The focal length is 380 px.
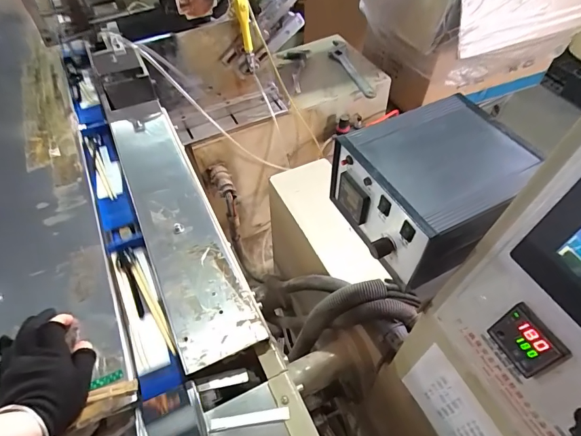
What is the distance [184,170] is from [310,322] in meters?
0.346

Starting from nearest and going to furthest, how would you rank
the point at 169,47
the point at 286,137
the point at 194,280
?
the point at 194,280
the point at 169,47
the point at 286,137

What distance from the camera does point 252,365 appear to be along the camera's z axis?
1.627 feet

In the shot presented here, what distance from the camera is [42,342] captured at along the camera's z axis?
452 millimetres

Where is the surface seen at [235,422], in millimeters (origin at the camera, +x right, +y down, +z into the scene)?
(-64, 240, 448)

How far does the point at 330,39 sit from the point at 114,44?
749 millimetres

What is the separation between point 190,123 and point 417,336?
0.779 meters

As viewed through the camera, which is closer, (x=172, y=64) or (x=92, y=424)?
(x=92, y=424)

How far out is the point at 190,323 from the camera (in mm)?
501

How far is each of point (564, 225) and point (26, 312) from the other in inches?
24.44

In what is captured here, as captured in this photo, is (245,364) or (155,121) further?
(155,121)

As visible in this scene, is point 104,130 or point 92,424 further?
point 104,130

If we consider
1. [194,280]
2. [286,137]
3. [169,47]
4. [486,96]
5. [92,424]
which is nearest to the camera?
[92,424]

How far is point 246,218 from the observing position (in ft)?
4.172

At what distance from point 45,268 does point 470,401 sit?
22.98 inches

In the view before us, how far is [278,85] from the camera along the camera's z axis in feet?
3.448

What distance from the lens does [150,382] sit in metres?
0.471

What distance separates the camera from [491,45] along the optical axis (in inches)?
42.12

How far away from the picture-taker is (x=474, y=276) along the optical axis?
358mm

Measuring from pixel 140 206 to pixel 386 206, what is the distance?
0.425 meters

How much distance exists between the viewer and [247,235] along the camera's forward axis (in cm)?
133.7

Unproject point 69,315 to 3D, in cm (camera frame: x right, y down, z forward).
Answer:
(-29.3, 12.9, 50.5)

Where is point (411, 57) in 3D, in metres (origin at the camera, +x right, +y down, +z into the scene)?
(0.406, -0.539, 1.277)
